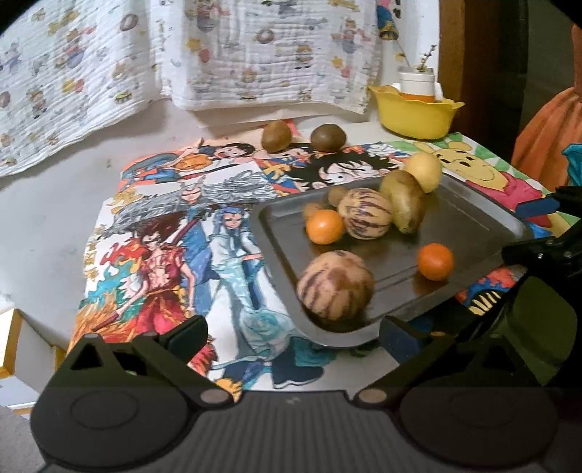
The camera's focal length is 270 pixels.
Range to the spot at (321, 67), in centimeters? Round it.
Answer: 46
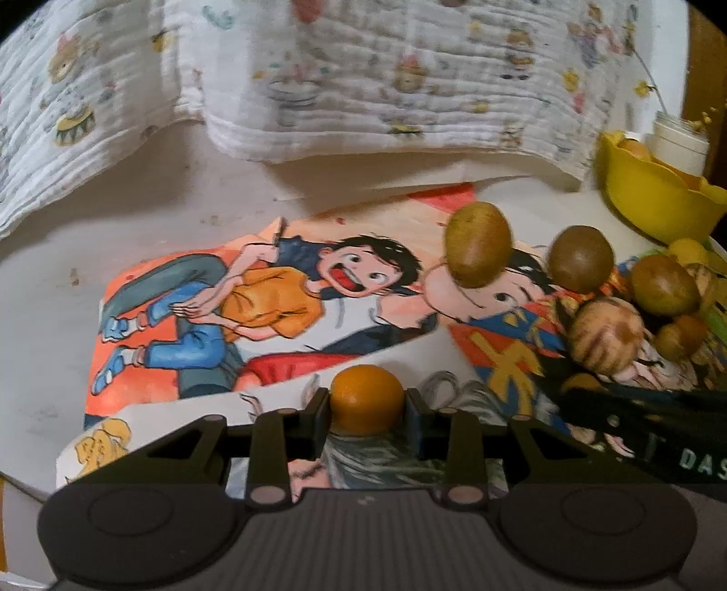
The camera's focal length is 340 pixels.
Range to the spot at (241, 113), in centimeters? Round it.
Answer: 15
